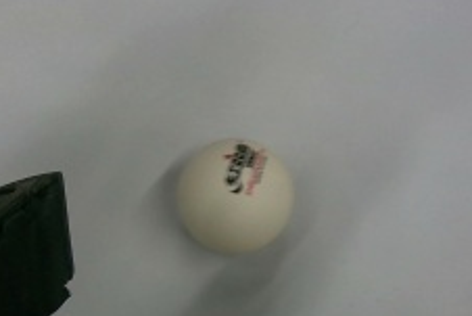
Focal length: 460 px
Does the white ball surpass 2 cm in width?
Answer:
Yes
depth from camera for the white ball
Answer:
Approximately 14.0 cm
